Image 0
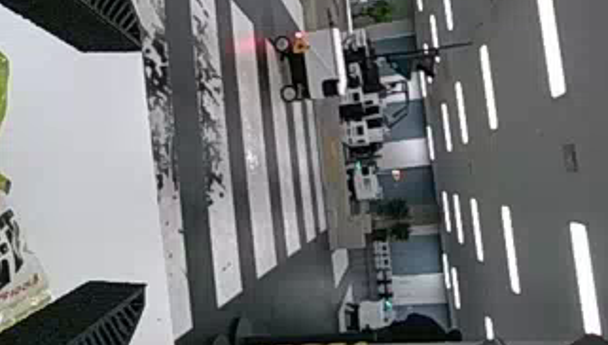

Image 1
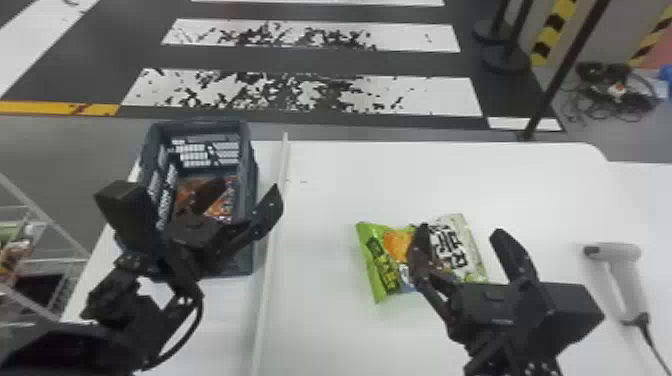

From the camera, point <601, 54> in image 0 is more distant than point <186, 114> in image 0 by 0.65 m.
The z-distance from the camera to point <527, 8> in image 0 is 4.32 m.
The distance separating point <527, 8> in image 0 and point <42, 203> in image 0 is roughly 5.03 m.
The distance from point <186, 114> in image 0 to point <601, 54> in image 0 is 2.98 m.
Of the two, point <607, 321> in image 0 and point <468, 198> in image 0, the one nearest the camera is point <607, 321> in image 0.
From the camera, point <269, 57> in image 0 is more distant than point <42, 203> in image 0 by 3.86 m.
